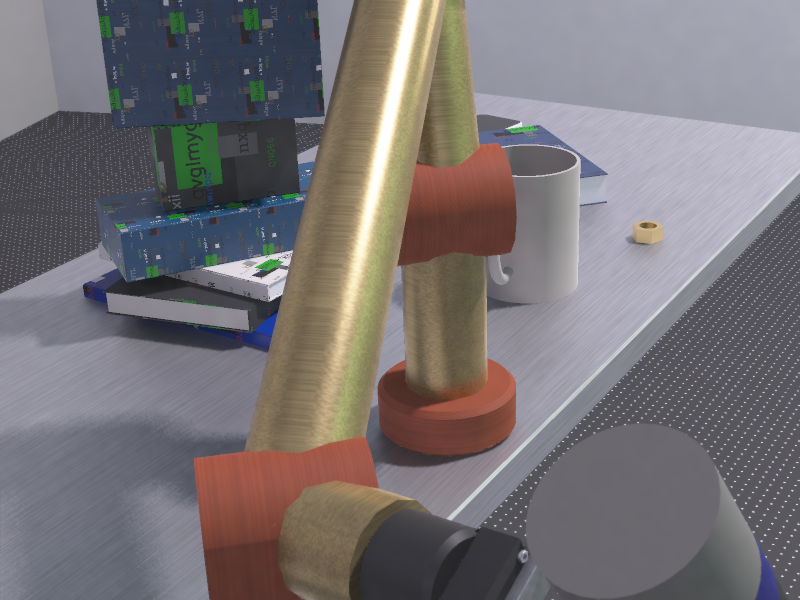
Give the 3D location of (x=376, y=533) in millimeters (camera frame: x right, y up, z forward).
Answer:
(-10, -99, 535)

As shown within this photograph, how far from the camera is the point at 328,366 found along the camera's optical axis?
61.7cm

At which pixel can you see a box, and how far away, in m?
[223,162], 1.067 m

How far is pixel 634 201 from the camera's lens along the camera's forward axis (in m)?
1.32

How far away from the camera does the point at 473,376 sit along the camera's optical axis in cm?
86.8

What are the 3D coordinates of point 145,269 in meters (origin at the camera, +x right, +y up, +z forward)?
(-0.210, 0.025, 1.046)

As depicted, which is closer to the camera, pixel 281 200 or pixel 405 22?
pixel 405 22

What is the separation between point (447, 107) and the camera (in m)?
0.81

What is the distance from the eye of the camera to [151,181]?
13.268 ft

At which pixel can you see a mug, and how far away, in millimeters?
(540,227), 1065 millimeters

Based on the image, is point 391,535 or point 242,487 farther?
point 242,487

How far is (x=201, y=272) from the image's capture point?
1067 mm

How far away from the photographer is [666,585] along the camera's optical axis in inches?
13.73

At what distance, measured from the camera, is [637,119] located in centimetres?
158.7

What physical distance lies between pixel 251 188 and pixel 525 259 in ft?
0.79

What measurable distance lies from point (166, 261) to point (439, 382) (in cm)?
30.2

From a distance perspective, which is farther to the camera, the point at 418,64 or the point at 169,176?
the point at 169,176

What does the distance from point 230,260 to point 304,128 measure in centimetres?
350.5

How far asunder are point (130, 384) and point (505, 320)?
313 millimetres
